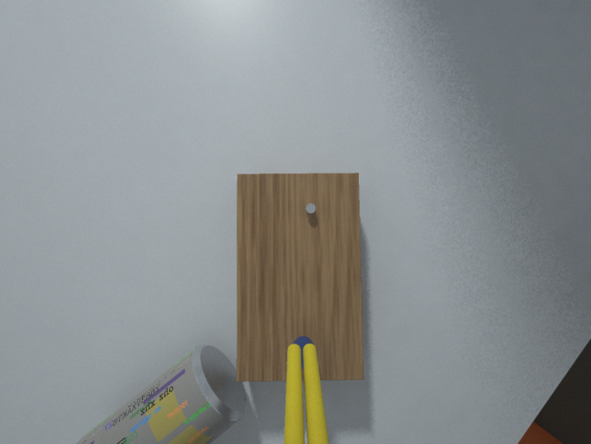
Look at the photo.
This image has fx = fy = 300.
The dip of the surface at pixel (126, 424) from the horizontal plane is 42 deg.
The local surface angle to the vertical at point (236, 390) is 0 deg.
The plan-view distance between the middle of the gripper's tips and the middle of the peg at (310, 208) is 0.074 m.
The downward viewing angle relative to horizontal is 86 deg.
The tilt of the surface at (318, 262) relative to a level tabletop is 0 deg.
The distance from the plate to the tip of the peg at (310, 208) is 0.008 m.
